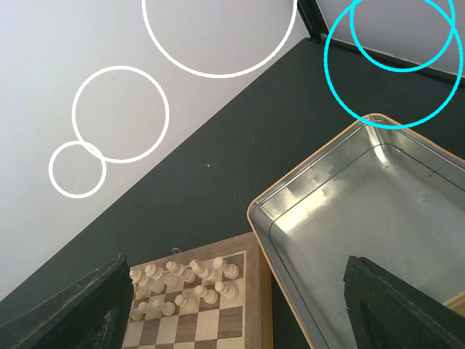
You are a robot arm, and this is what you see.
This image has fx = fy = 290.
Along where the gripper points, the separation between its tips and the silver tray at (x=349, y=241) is seven inches.
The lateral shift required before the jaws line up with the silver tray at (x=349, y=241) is five inches to the right.
